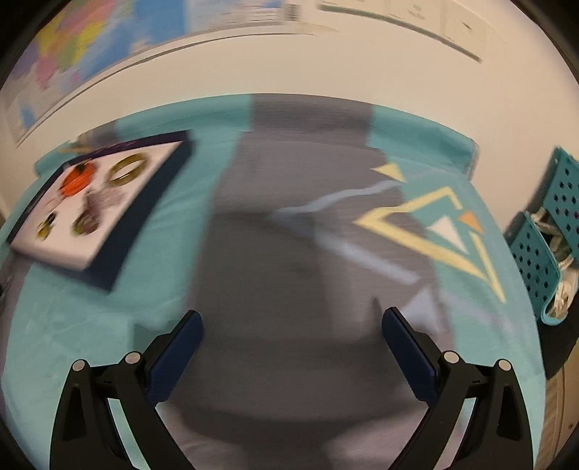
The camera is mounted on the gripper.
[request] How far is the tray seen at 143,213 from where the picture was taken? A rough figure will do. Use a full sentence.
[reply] The estimated depth of the tray seen at 143,213 from the camera is 15 centimeters.
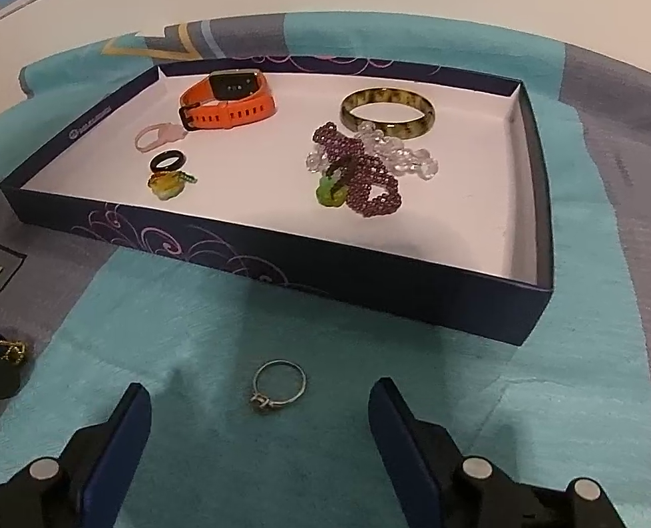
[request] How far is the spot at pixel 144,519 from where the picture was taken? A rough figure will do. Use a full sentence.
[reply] The estimated depth of the spot at pixel 144,519 from the camera is 10 centimeters.
